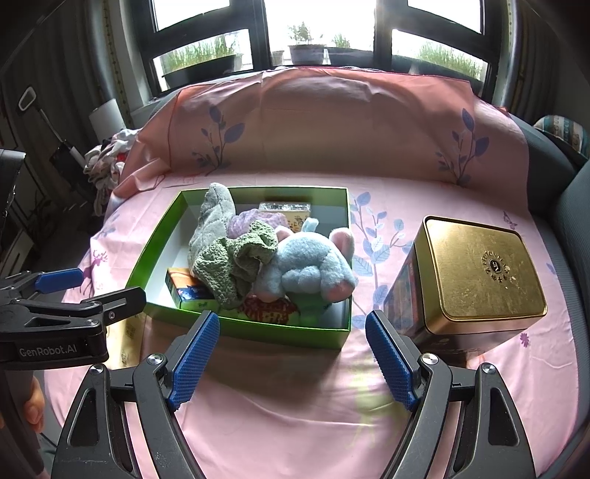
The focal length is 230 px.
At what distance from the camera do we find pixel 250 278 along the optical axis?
0.217 meters

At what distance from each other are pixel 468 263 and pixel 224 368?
26.8cm

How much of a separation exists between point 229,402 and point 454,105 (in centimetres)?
67.5

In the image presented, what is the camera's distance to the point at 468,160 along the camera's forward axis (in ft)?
1.260

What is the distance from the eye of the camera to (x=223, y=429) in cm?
18.7

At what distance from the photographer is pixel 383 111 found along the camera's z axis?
0.399 meters

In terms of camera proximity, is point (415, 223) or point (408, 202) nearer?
point (415, 223)

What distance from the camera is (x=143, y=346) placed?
0.253 m

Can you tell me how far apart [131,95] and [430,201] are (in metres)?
1.479

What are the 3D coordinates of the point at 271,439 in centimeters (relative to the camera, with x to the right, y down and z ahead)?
(-2.4, 19.9, 18.0)

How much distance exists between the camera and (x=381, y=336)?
0.094 meters

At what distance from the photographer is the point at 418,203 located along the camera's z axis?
1.258ft

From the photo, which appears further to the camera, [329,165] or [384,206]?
[329,165]

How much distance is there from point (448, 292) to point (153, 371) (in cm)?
16.5

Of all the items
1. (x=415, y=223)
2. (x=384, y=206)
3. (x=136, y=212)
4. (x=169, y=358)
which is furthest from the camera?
(x=136, y=212)

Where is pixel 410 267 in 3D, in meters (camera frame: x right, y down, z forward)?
(0.104, 0.014, 0.184)

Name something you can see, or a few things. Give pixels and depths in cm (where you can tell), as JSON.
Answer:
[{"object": "fabric-draped backrest", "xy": [332, 122], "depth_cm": 43.3}, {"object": "grey quilted cloth", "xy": [211, 217], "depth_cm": 27.6}, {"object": "green knitted cloth", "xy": [232, 265], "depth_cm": 21.6}, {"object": "lilac cloth", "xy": [250, 219]}, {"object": "green box", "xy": [155, 255], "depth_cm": 29.3}, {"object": "blue plush toy", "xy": [305, 265], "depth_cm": 20.6}]

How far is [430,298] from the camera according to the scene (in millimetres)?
134
